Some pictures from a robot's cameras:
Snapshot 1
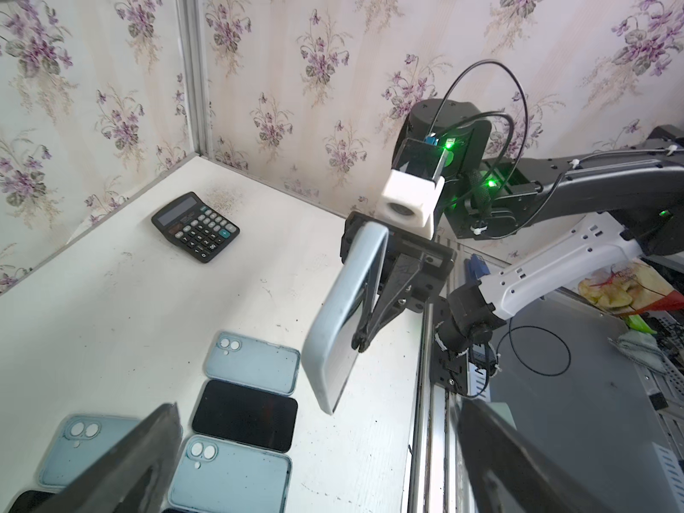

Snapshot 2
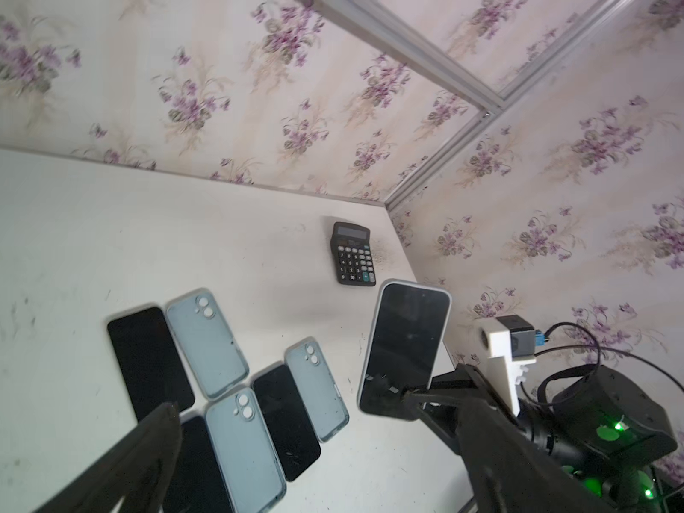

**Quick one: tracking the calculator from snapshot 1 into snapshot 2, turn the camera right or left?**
right

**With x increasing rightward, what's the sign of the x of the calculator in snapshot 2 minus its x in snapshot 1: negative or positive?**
positive

